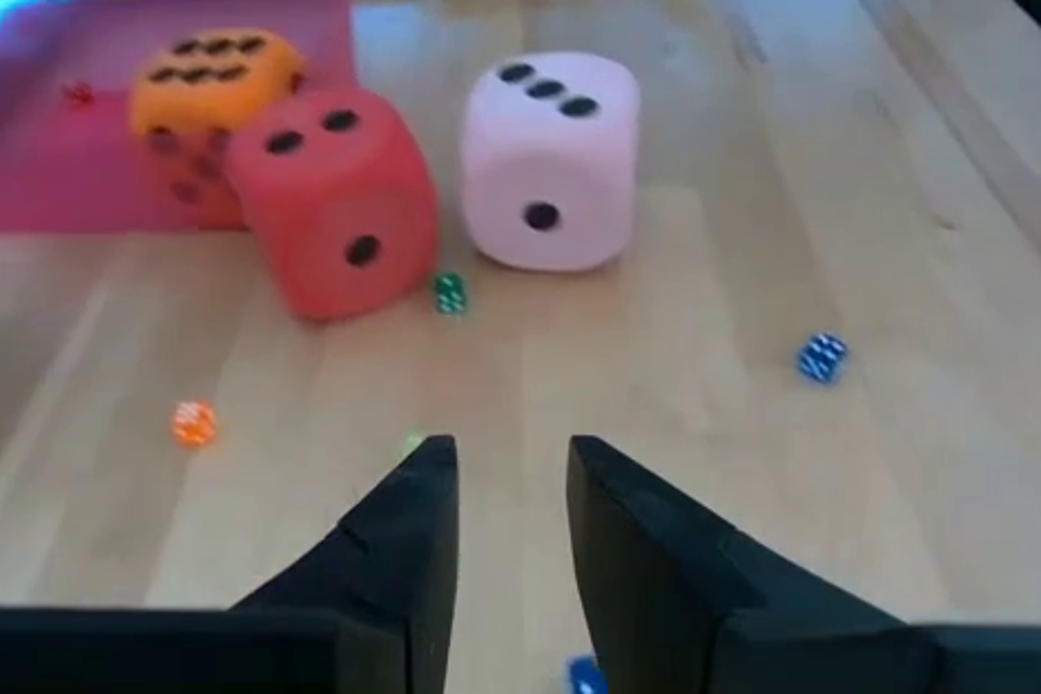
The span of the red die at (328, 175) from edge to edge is 86 mm.
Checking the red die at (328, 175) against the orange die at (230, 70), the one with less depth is the red die.
